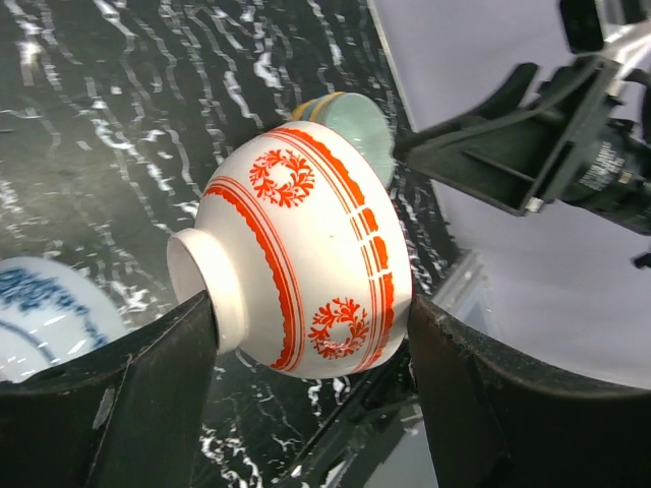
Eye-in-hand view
At what distance from the camera does the surface at (x=134, y=140) appear? (Unit: centimetres)
About 36.4 centimeters
Is the surface at (x=335, y=205) or is the surface at (x=361, y=106) the farther one from the camera?
The surface at (x=361, y=106)
which is nearer, the surface at (x=333, y=219) or the surface at (x=57, y=317)
The surface at (x=333, y=219)
What distance separates the surface at (x=537, y=368) from the camera? (Unit: centimetres)
About 7.4 centimeters
Report the point-to-point distance between the surface at (x=537, y=368) and the surface at (x=335, y=205). (Unit: centimetres)
About 7.4 centimeters
